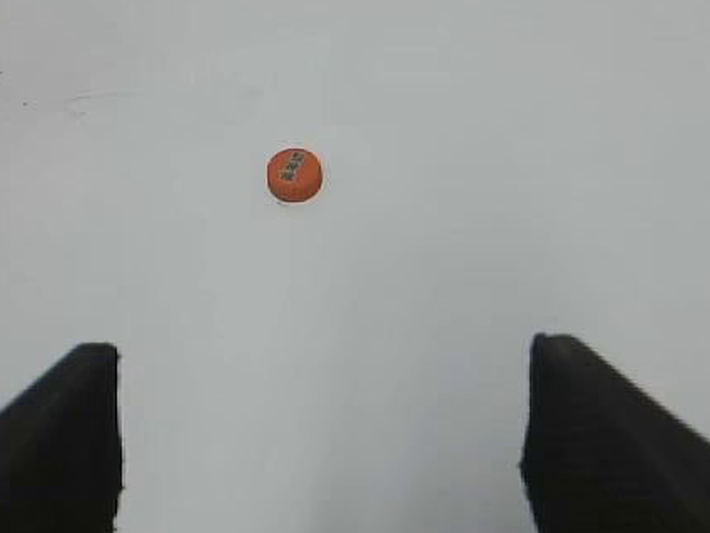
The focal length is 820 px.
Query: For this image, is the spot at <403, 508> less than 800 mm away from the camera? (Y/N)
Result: Y
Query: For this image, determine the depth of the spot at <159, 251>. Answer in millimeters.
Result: 416 mm
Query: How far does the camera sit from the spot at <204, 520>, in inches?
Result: 13.4 in
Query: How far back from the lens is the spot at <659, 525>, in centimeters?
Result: 8.1 cm
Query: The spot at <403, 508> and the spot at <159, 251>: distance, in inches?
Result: 6.9 in
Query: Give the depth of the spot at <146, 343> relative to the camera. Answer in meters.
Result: 0.387 m
